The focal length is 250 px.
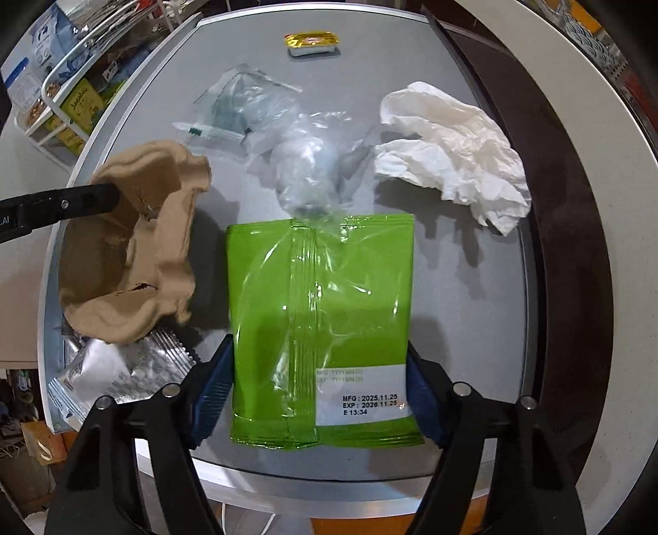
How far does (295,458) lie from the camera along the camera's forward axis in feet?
0.366

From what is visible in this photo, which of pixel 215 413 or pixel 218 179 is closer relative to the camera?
pixel 215 413

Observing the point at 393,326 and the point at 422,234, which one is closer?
the point at 393,326

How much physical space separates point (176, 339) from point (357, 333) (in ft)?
0.326

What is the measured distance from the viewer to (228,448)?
0.113 meters

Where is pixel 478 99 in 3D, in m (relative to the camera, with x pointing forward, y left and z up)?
(0.156, -0.152, 0.167)

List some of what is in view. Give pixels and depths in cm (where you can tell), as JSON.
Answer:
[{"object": "table", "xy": [452, 288], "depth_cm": 12.6}, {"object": "clear wrapper", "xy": [243, 103]}, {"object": "flat green snack bag", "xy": [321, 313], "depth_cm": 9.9}, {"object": "clear plastic wad", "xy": [304, 165]}, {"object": "gold-lidded sauce cup", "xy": [313, 43]}, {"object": "crumpled white tissue", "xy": [448, 148], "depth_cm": 11.5}]

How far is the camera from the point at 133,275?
134 mm

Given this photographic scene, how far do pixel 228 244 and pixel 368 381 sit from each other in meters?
0.085

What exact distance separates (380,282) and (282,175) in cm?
7.0

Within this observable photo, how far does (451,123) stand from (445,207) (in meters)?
0.052

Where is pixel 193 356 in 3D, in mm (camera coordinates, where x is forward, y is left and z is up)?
(124, 68, -44)

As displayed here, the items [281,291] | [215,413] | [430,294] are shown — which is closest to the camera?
[215,413]

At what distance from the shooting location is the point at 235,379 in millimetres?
100

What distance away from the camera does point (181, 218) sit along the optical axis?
0.308ft

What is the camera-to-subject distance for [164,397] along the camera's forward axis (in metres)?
0.068

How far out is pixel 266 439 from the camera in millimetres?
92

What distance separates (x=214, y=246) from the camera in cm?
13.6
